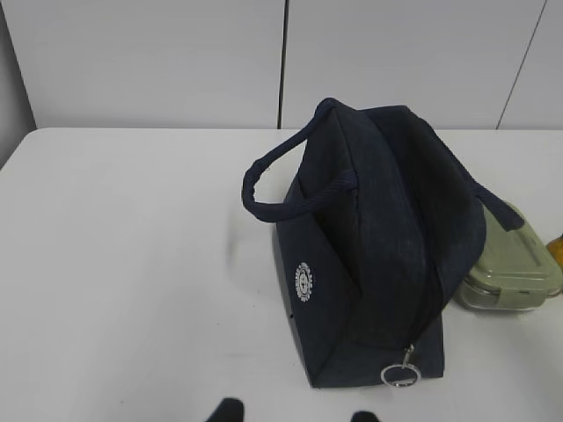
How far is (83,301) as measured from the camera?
42.9cm

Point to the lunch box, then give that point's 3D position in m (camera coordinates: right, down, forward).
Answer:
(515, 265), at (0.219, 0.064, 0.409)

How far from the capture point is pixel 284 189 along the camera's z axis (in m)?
0.566

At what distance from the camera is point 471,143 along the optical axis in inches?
26.43

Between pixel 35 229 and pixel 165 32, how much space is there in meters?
0.305

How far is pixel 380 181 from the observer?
31.9cm

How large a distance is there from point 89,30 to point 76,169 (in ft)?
0.620

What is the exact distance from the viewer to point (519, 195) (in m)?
0.588

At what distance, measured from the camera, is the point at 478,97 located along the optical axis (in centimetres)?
69.7

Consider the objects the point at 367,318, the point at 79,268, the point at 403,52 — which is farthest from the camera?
the point at 403,52

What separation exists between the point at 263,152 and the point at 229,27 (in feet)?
0.577

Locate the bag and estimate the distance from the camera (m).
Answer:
(378, 255), 0.297 m

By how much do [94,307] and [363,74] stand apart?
48.6cm

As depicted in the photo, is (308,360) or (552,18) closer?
(308,360)

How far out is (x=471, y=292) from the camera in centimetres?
41.1

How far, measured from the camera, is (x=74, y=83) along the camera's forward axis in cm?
63.7

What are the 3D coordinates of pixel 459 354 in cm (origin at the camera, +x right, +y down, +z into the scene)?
(16.4, 14.6, 40.3)

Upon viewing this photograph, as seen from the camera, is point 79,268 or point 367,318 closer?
point 367,318

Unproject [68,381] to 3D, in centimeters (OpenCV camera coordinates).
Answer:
(-18.2, 15.8, 37.3)
